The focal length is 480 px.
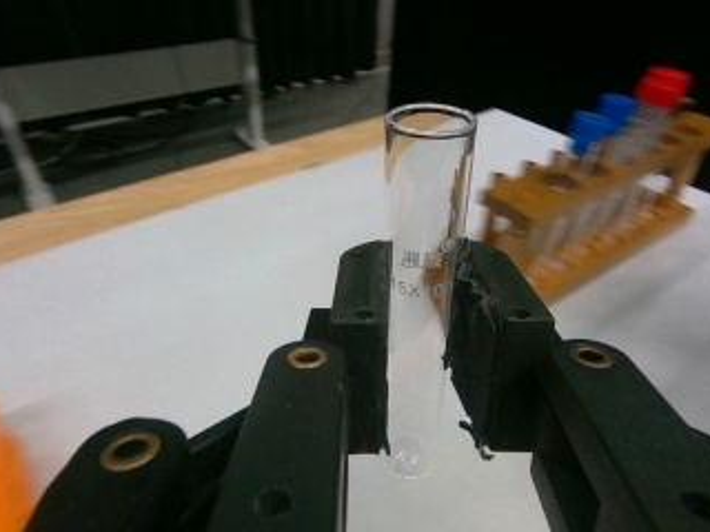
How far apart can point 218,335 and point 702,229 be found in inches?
15.39

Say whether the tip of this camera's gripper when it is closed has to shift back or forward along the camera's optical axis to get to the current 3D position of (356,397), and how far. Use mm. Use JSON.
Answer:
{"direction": "back", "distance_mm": 31}

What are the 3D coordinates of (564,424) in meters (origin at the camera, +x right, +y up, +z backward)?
(0.028, -0.021, -0.063)

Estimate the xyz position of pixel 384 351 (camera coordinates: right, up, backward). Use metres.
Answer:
(0.005, -0.014, -0.079)

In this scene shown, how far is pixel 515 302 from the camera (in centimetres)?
7.7

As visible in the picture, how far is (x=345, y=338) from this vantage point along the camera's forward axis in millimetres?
77

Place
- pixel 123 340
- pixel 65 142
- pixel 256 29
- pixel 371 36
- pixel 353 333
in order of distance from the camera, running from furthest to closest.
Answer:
pixel 371 36 → pixel 256 29 → pixel 65 142 → pixel 123 340 → pixel 353 333

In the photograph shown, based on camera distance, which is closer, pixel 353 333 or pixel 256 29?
pixel 353 333

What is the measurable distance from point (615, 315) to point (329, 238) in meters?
0.203

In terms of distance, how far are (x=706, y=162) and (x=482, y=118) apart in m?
0.515

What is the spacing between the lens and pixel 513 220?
24.2 cm

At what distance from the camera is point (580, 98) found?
3.286 feet

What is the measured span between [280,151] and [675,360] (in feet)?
1.319

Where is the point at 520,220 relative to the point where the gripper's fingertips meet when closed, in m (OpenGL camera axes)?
(0.068, 0.030, -0.127)

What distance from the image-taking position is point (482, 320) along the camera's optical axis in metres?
0.079

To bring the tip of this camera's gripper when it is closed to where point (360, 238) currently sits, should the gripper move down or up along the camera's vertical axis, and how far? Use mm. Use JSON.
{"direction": "up", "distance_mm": 27}

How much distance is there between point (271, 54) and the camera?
220.5 centimetres

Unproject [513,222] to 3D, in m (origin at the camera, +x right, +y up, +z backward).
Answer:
(0.081, 0.022, -0.242)

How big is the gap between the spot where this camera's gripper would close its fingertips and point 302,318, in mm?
189

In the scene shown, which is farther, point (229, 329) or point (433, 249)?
point (229, 329)

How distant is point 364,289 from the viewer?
8.5 cm

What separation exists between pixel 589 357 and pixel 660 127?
26.3cm

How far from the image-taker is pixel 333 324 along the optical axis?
3.03 inches

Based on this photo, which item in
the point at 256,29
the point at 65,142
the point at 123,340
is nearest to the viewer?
the point at 123,340

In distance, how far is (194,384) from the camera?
253 millimetres

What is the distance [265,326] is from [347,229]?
0.377 ft

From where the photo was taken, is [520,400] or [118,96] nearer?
[520,400]
